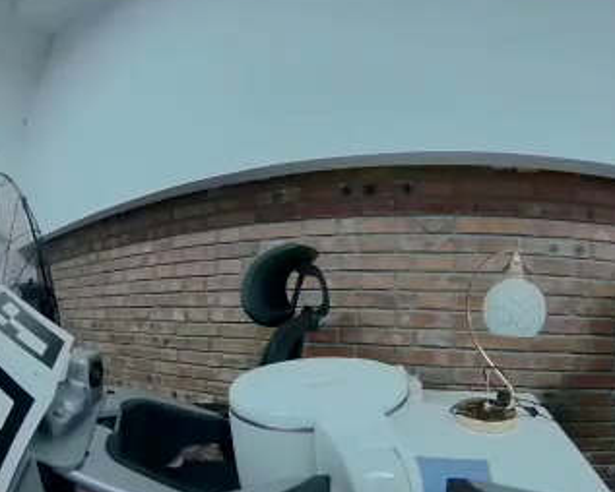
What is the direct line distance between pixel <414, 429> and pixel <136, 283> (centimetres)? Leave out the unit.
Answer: 128.4
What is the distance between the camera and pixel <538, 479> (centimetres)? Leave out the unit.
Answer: 26.1
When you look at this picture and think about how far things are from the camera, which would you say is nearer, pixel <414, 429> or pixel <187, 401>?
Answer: pixel <414, 429>
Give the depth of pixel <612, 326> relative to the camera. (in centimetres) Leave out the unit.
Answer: 52.8
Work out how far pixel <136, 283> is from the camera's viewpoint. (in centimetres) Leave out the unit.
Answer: 129.3
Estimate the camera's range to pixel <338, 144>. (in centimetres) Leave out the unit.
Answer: 81.5
